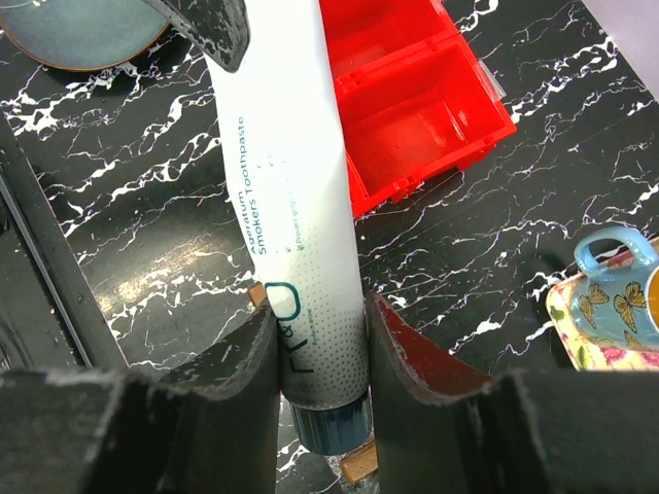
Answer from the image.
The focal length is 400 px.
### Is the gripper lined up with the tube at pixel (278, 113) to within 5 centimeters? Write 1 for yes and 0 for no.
0

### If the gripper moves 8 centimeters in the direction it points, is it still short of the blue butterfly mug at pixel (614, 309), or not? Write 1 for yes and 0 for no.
1

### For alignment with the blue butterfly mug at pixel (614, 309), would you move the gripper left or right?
I'm going with right.

